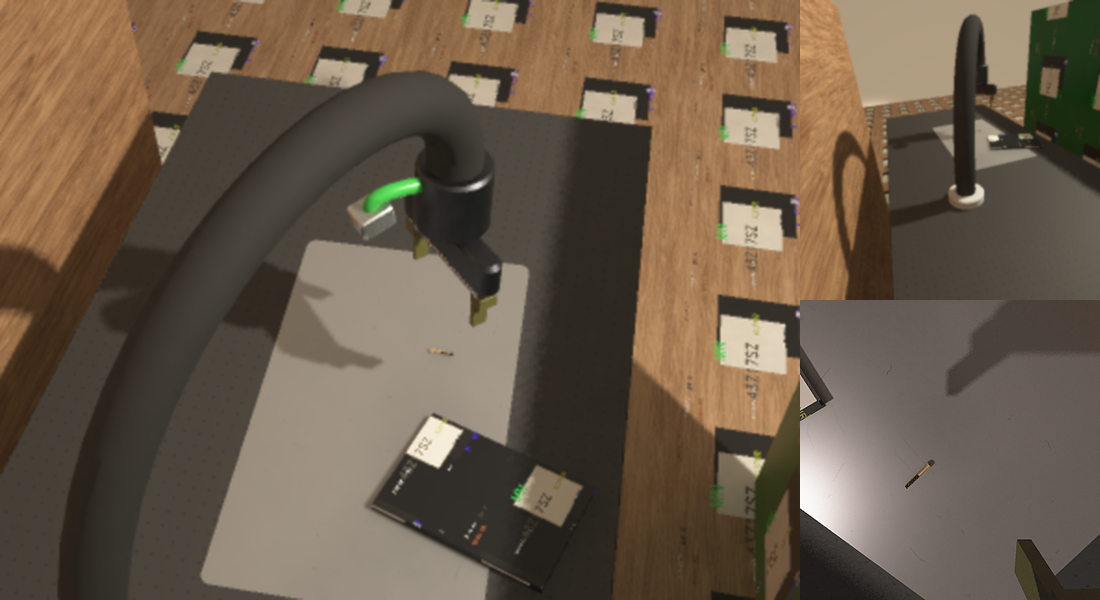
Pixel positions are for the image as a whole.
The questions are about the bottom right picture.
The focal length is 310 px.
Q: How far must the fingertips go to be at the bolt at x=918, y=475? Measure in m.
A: 0.107
